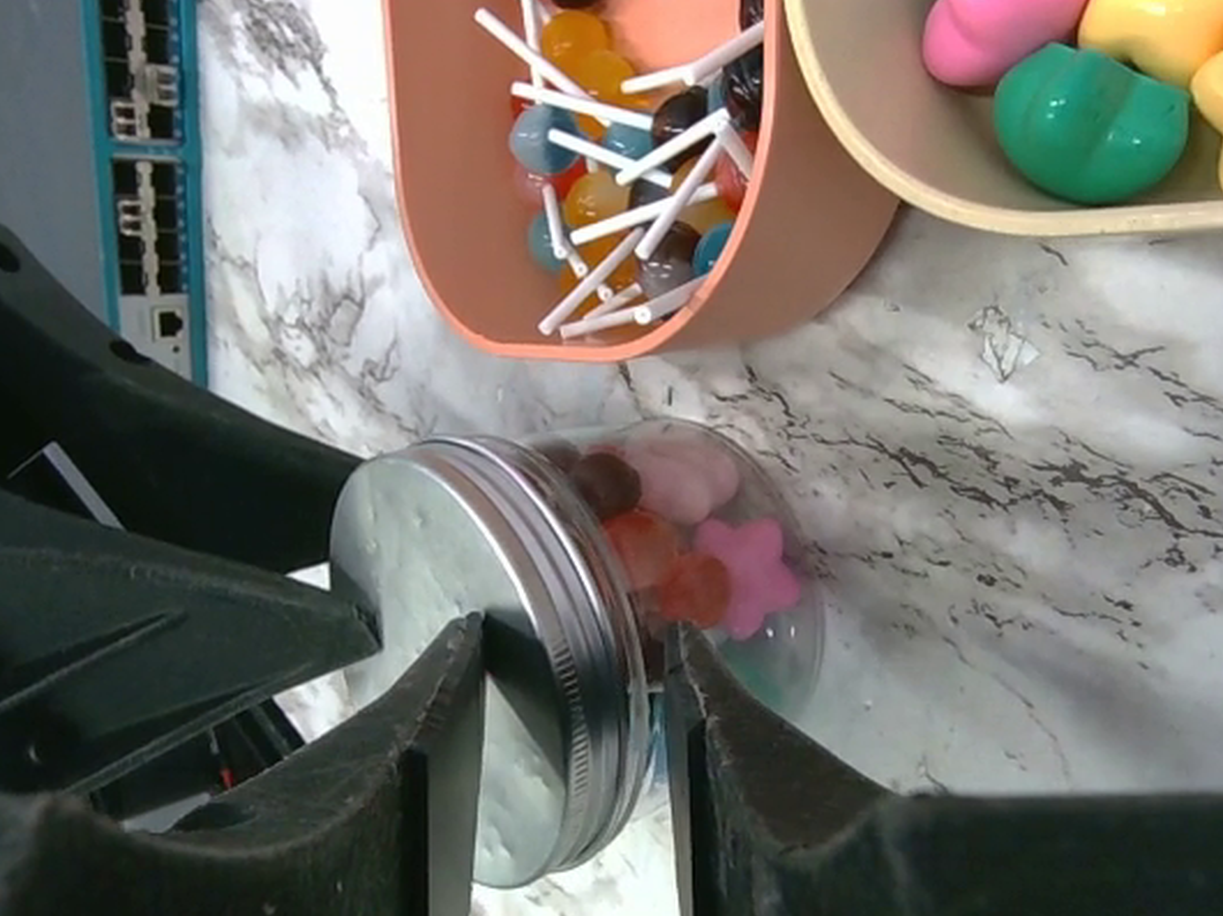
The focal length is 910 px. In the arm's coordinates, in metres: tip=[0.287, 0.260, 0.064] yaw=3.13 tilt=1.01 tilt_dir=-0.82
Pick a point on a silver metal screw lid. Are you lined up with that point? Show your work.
Silver metal screw lid: pixel (568, 658)
Spot straight below the gripper: (587, 644)
Error right in the image ≈ 0.006 m (as if seen from straight overhead; perspective puts the point's pixel left of the landing spot)
Error up in the image ≈ 0.002 m
Image right, in the arm's axes = (cos(yaw), sin(yaw)) = (cos(3.13), sin(3.13)) = (-1.000, 0.012)
Image up, in the arm's axes = (-sin(yaw), cos(yaw)) = (-0.012, -1.000)
Move = error right · image right + error up · image up = 0.006 · (-1.000, 0.012) + 0.002 · (-0.012, -1.000) = (-0.006, -0.002) m
Target = tip + move = (0.287, 0.260) + (-0.006, -0.002) = (0.281, 0.258) m
Distance to move = √((-0.006)² + (-0.002)²) = 0.006 m
Lined up (within 0.02 m)? 0.006 < 0.02, so yes
